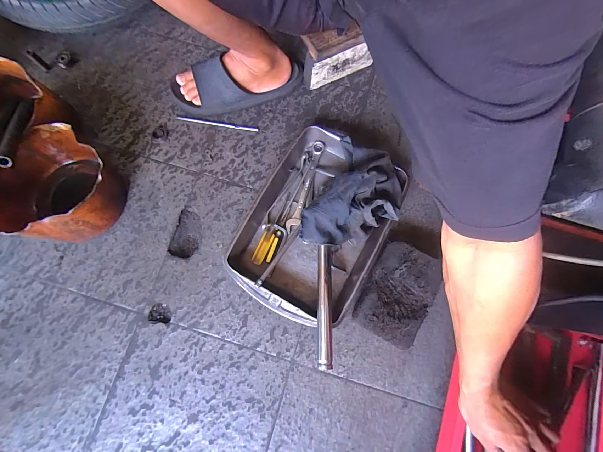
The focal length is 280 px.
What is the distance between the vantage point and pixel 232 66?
55.3 cm

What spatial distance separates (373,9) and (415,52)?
0.181 feet

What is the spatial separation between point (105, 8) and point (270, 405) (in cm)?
86.4

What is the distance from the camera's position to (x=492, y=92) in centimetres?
17.2

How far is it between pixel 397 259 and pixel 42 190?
0.688m

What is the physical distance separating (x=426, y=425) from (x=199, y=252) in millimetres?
521

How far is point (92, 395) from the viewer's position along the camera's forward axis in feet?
1.610

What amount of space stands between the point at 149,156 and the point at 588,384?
88.6 centimetres

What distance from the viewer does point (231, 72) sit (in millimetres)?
560

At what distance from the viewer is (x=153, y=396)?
49.3 cm

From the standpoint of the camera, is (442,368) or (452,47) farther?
(442,368)

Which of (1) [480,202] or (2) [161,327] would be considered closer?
(1) [480,202]

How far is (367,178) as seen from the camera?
0.489m

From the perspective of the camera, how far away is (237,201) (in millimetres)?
577

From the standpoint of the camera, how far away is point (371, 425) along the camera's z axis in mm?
494

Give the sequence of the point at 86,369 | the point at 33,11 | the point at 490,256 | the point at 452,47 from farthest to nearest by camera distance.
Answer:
the point at 33,11 → the point at 86,369 → the point at 490,256 → the point at 452,47

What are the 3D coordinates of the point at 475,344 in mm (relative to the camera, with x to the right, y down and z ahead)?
(208, 141, 332)

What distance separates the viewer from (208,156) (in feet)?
1.951

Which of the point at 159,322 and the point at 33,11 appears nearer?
the point at 159,322

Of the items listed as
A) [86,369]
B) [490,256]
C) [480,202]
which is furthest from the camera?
[86,369]

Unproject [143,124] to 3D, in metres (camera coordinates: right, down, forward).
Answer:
(-0.343, -0.221, 0.603)

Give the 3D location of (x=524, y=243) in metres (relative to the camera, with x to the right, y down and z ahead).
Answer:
(0.198, 0.016, 0.247)

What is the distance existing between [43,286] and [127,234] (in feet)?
0.573
